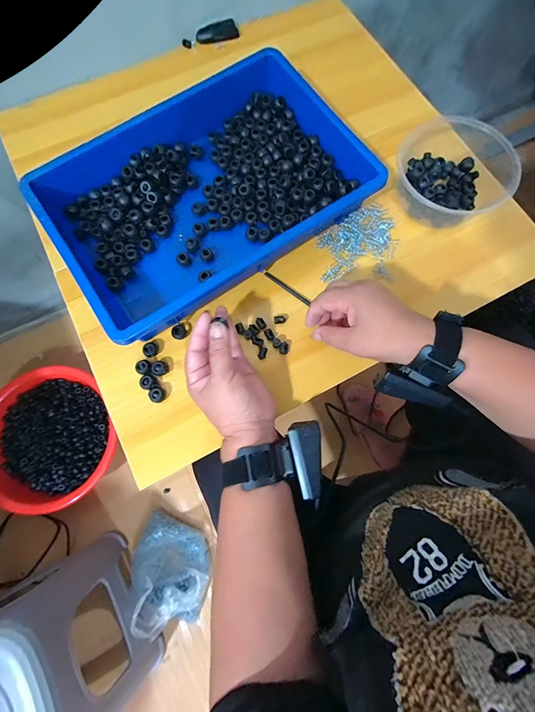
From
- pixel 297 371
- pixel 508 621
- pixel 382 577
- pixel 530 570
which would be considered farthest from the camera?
pixel 297 371

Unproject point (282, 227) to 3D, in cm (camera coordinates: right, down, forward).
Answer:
(1.8, -16.0, 37.2)

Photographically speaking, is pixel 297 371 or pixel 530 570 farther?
pixel 297 371

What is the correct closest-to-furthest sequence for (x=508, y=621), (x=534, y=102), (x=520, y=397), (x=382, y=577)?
1. (x=508, y=621)
2. (x=382, y=577)
3. (x=520, y=397)
4. (x=534, y=102)

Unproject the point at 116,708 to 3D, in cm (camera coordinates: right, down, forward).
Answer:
(-29.5, 68.8, 58.3)

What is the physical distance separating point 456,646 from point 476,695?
0.020m

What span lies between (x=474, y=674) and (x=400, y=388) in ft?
0.654

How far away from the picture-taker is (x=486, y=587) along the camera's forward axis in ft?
0.603

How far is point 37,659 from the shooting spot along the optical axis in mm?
451

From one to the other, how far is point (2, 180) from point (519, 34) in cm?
111.5

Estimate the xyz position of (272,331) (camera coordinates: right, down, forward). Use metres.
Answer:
(0.006, -0.030, 0.358)

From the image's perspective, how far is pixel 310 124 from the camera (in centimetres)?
38.1

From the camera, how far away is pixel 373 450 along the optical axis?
710 millimetres

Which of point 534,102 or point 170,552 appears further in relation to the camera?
point 534,102

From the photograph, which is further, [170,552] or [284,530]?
[170,552]

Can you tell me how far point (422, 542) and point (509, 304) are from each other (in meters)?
0.796

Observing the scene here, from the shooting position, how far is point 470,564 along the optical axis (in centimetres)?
19.9

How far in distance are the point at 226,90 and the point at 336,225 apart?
0.735 ft

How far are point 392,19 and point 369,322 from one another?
2.167 feet

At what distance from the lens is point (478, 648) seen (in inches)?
5.68

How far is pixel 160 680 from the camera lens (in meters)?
0.655

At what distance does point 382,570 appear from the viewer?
216 millimetres

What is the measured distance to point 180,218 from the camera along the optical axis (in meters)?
0.387
